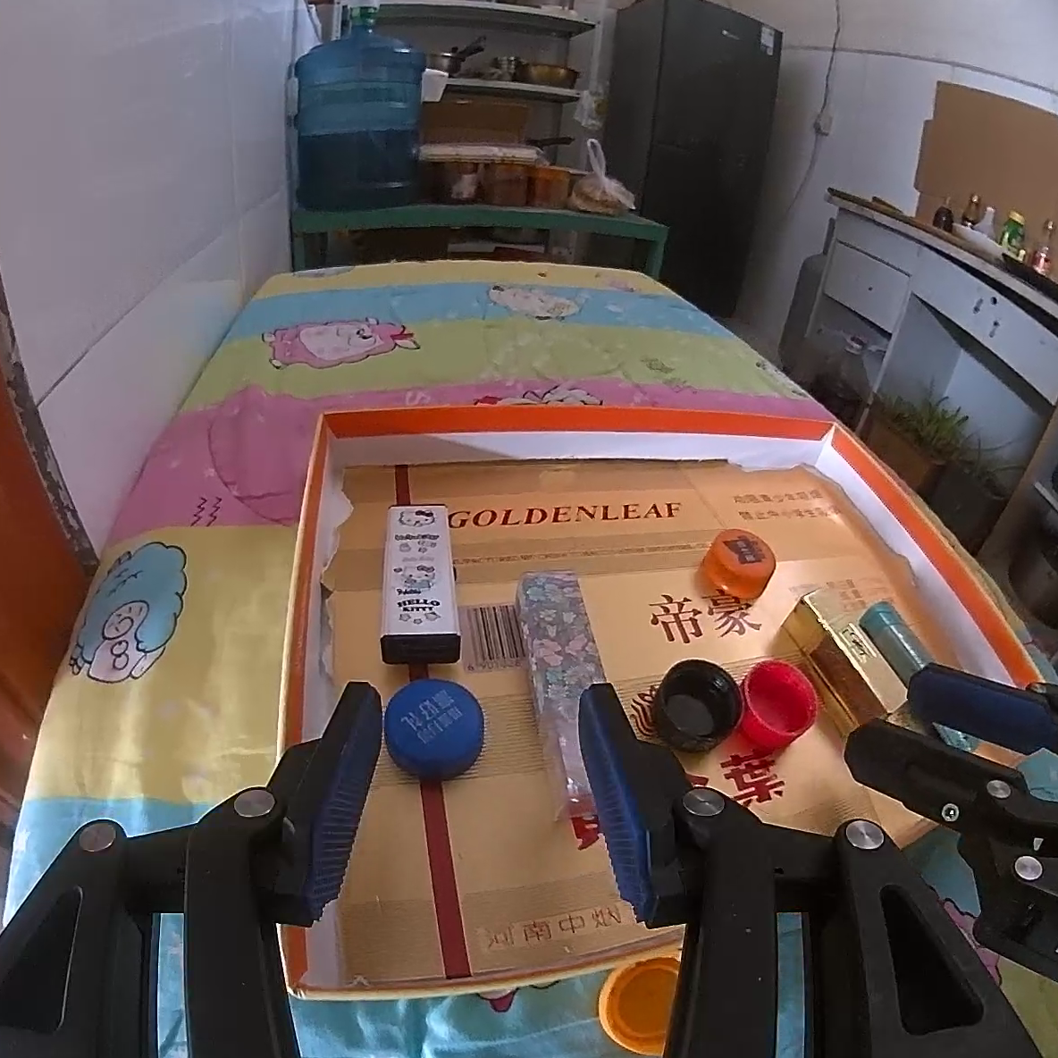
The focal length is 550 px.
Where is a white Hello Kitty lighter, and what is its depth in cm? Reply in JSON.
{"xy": [419, 581], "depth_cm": 18.7}
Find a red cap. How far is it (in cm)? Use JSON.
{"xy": [778, 706], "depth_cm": 17.2}
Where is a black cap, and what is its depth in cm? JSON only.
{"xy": [698, 706], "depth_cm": 17.0}
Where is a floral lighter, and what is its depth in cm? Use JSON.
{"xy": [558, 639], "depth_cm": 16.9}
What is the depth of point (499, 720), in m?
0.17
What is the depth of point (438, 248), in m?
1.66
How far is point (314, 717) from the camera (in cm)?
15.9
